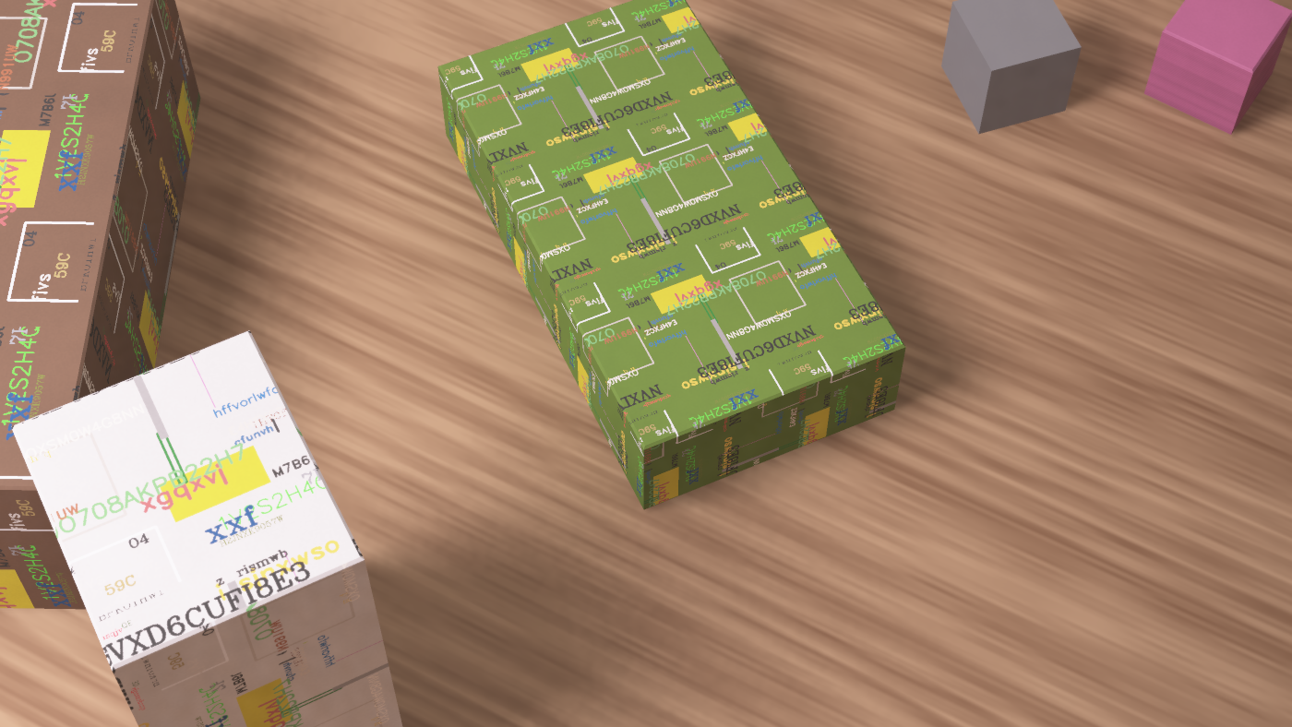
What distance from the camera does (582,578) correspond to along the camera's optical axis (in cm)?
66.4

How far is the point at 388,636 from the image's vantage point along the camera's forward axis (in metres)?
0.653

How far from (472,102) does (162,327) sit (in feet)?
0.419

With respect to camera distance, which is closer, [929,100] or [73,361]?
[73,361]

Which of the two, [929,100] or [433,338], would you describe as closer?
[433,338]

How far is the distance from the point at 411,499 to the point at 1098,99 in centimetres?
29.0

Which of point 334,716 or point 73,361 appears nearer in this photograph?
point 334,716

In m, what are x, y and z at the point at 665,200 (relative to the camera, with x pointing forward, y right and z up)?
(0.697, 0.006, 0.053)

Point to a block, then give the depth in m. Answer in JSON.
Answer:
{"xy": [1010, 60], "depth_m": 0.736}

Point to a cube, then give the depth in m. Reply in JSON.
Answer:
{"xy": [1217, 57], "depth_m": 0.738}

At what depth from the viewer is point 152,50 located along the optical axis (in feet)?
2.287

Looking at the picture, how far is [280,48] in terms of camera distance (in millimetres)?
784

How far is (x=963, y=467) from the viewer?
686 millimetres

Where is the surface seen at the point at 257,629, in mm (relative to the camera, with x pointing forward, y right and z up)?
(518, -94, -64)

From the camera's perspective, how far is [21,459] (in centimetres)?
60.1

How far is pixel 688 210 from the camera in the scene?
2.280 feet

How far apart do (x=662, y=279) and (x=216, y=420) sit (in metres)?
0.186

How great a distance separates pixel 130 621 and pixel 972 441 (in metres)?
0.295

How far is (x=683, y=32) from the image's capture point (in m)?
0.738
